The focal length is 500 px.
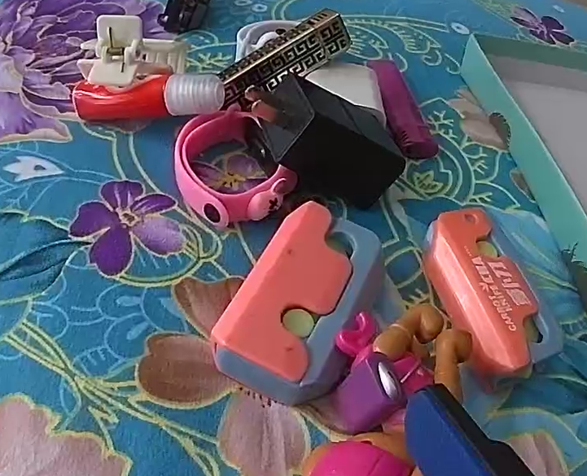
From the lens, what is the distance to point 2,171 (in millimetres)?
202

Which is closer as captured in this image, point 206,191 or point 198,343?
point 198,343

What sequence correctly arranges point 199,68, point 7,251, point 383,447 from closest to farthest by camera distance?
1. point 383,447
2. point 7,251
3. point 199,68

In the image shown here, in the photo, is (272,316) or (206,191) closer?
(272,316)

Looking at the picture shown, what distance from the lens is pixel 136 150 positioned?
0.730ft

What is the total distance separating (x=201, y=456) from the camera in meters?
0.140

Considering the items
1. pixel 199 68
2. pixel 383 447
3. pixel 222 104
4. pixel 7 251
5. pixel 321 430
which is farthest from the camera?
pixel 199 68

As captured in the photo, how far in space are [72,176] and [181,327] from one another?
0.091 meters

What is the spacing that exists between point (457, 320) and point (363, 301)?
0.125 ft

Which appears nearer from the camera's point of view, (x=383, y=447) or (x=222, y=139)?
(x=383, y=447)

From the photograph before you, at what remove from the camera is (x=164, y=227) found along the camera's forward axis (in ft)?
0.634

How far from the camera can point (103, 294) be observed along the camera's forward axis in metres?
0.169

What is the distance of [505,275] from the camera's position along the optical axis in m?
0.179

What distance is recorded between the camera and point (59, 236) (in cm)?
18.3

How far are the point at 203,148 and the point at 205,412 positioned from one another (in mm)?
125

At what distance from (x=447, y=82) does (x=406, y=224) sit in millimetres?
136

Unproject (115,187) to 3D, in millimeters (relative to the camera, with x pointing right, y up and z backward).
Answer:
(-76, 22, -203)

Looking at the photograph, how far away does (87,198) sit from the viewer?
19.8 centimetres

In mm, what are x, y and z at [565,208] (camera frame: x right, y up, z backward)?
(127, 13, -208)

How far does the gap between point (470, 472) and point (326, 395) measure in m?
0.081

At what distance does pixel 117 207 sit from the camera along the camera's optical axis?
19.6cm

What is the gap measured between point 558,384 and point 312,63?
188 mm

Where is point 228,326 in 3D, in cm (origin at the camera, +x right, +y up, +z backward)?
(-2.0, -2.7, -15.2)
